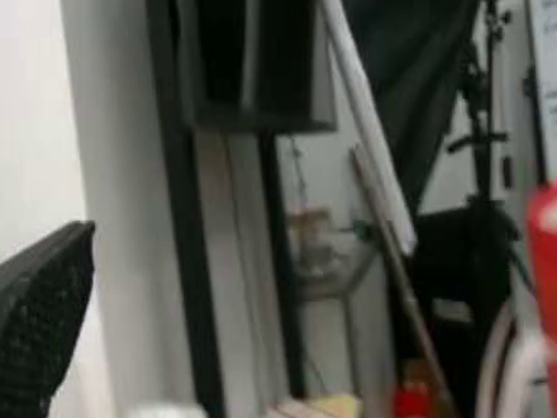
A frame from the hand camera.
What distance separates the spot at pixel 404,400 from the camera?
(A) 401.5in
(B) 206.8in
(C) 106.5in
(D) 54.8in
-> (C) 106.5in
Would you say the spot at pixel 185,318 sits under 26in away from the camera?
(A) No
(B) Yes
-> (A) No
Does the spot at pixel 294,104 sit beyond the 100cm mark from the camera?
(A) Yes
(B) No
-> (A) Yes
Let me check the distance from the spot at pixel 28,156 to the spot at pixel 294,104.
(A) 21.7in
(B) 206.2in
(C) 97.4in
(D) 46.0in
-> (A) 21.7in
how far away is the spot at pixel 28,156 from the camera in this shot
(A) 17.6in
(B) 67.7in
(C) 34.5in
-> (C) 34.5in
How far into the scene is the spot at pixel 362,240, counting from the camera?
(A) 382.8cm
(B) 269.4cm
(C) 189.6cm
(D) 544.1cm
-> (B) 269.4cm
